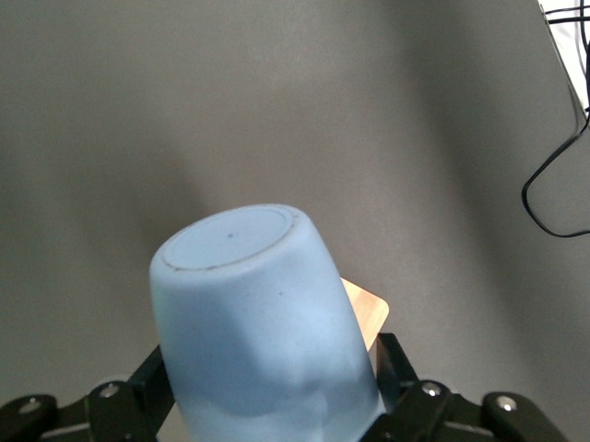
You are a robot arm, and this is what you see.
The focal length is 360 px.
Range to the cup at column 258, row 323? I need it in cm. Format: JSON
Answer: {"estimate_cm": 11.2}
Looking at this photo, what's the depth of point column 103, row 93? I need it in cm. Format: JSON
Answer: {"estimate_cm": 42.9}
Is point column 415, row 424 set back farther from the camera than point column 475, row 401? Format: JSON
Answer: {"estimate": false}
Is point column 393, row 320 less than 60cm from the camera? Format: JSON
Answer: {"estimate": true}
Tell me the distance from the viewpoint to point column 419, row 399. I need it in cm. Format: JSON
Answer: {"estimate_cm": 10.3}
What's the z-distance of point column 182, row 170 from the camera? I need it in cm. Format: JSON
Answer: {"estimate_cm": 42.9}
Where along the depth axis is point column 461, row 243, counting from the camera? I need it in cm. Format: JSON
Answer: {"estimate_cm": 44.0}
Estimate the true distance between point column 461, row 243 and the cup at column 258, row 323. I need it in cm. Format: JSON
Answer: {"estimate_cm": 39.2}
